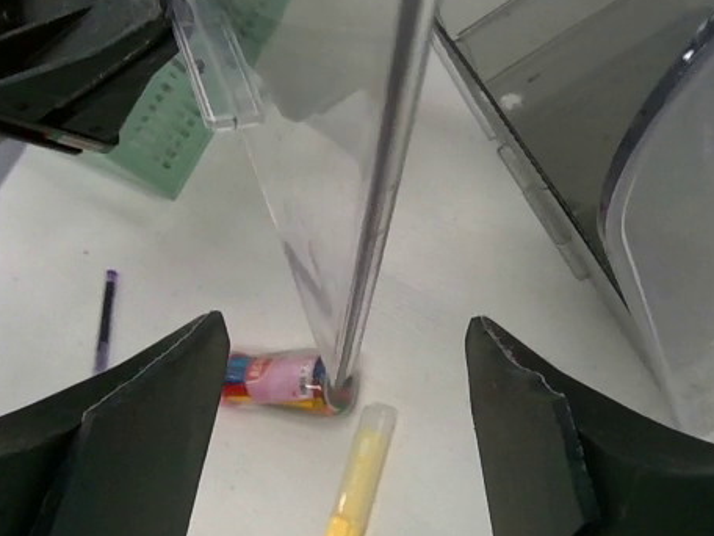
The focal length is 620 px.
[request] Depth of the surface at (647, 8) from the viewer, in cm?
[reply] The estimated depth of the surface at (647, 8) from the camera is 40.9 cm.
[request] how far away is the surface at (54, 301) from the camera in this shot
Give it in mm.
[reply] The z-distance from the camera to the surface at (54, 301) is 660 mm.
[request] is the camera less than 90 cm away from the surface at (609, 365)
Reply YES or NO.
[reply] YES
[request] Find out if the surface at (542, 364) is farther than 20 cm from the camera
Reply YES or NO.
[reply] NO
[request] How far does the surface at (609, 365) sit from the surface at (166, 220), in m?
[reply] Measured in 3D, the distance from the surface at (166, 220) to the surface at (609, 365) is 0.439 m.
